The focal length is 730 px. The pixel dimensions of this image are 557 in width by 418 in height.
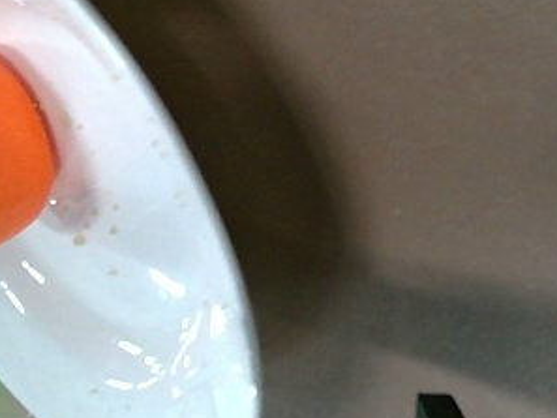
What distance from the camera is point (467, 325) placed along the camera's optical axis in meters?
0.171

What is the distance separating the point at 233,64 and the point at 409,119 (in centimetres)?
4.9

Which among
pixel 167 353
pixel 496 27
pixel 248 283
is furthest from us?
pixel 167 353

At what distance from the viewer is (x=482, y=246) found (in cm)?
15.7

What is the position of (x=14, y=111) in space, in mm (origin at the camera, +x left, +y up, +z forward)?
(80, 30, 215)

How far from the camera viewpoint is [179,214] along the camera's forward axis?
204mm

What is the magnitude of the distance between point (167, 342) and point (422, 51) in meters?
0.138

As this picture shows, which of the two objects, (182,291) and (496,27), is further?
(182,291)

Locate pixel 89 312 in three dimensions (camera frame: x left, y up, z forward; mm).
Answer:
(72, -39, 277)

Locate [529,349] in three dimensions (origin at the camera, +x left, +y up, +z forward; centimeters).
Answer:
(-5.5, -3.0, 16.3)

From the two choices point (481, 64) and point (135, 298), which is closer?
point (481, 64)

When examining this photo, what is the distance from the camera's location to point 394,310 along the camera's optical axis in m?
0.184

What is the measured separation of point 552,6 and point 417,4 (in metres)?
0.026

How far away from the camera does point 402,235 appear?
0.170 metres

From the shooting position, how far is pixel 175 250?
0.705ft

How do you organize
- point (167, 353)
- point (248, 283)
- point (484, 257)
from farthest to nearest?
1. point (167, 353)
2. point (248, 283)
3. point (484, 257)

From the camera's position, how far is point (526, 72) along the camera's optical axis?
0.430ft

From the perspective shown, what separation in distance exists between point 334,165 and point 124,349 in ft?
0.426

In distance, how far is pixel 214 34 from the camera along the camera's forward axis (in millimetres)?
176

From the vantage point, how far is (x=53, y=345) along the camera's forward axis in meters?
0.296

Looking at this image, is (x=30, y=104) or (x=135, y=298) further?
(x=135, y=298)

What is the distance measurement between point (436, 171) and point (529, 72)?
0.032 metres

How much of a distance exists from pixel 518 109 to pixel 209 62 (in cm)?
8.0
